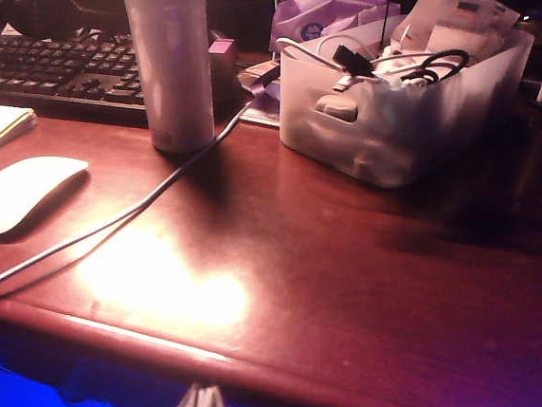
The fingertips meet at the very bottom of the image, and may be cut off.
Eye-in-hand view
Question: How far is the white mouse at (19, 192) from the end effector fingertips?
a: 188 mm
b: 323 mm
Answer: b

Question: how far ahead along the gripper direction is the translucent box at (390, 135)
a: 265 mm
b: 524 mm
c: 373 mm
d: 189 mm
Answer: a

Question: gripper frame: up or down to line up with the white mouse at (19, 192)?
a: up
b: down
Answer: b

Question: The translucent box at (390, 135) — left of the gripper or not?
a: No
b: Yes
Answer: a

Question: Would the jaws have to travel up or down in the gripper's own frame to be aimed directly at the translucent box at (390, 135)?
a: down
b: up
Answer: a

